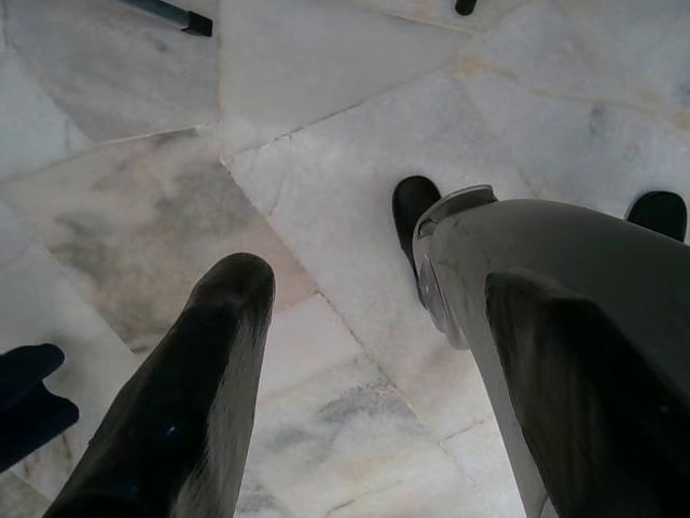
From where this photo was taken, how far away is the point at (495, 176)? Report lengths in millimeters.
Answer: 594 mm
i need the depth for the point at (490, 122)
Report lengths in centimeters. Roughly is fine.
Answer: 58 cm
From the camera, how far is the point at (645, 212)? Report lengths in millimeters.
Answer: 581 mm
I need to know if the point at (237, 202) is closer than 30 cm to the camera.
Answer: no
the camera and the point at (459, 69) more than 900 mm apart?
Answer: no
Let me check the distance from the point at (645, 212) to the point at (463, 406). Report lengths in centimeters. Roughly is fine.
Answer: 37 cm
